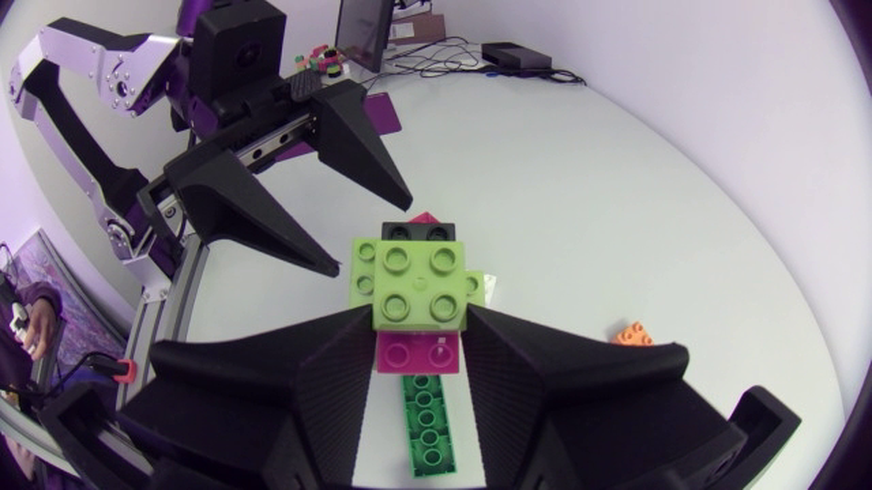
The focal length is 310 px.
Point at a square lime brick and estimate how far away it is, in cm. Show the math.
Position in the image: (418, 291)
Edge pixels: (375, 285), (466, 285)
Size in pixels = 466 - 375 = 91 px
Actual size: about 3.1 cm
Depth = focal length * actual size / size in pixels = 310 * 3.1 / 91 = 10.6 cm
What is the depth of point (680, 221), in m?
0.333
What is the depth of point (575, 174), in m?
0.423
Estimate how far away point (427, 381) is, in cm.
22.7
